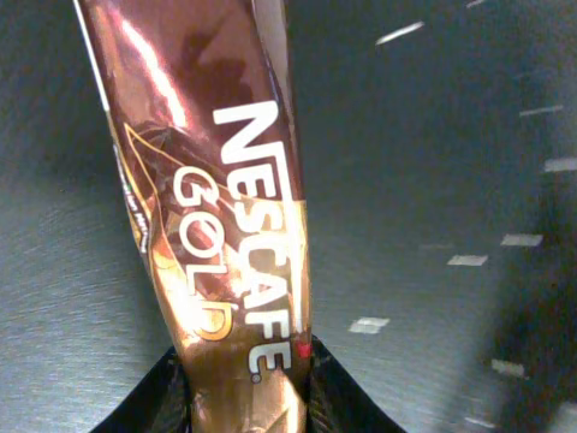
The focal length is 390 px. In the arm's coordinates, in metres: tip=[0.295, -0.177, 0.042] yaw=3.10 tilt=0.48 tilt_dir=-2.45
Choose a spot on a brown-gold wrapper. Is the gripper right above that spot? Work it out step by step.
Brown-gold wrapper: pixel (190, 55)
Spot straight below the gripper: (246, 355)
Offset right in the picture: about -0.017 m
Offset up in the picture: about 0.064 m
Picture right, in the arm's axes = (cos(yaw), sin(yaw)) = (cos(3.10), sin(3.10)) = (-0.999, 0.042)
Picture up, in the arm's axes = (-sin(yaw), cos(yaw)) = (-0.042, -0.999)
Move = offset right * picture right + offset up * picture up = -0.017 * (-0.999, 0.042) + 0.064 * (-0.042, -0.999) = (0.014, -0.065) m
Target = tip + move = (0.295, -0.177) + (0.014, -0.065) = (0.309, -0.242) m
Length of the move = sqrt(0.014^2 + (-0.065)^2) = 0.066 m
Lined up (within 0.02 m)? 0.066 >= 0.02, so no
